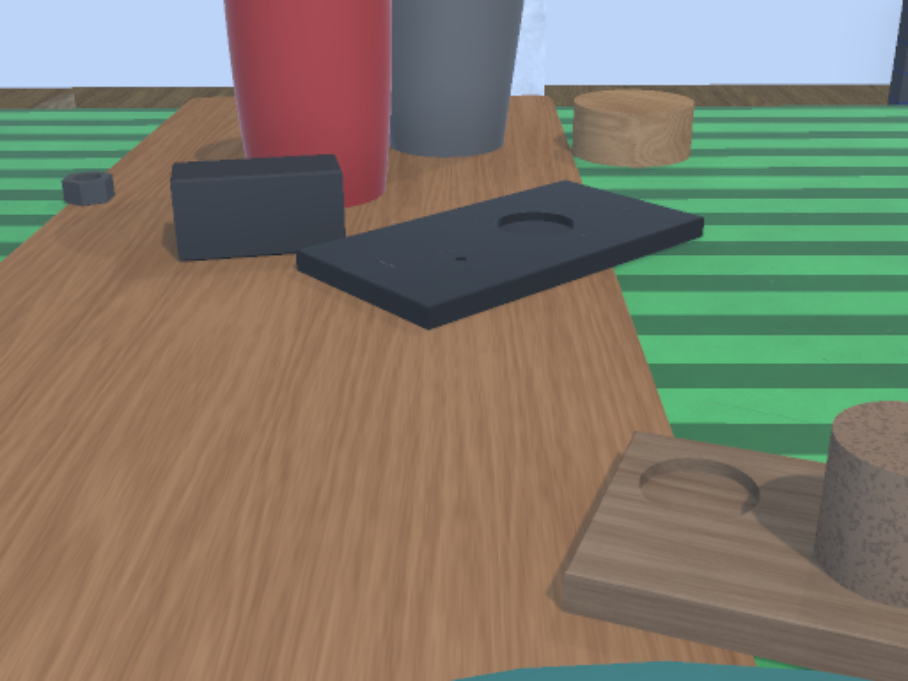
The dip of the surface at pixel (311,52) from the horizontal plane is 88 deg.
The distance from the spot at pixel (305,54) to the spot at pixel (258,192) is 2.8 inches.
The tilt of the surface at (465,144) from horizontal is 82 deg.
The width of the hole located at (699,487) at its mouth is 1.0 inches.
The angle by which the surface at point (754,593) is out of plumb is 90 deg.
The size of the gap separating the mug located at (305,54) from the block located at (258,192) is 1.0 inches.
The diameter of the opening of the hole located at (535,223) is 1.2 inches.
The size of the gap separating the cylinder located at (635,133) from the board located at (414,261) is 2.5 inches.
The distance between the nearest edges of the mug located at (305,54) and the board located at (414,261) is 2.0 inches.
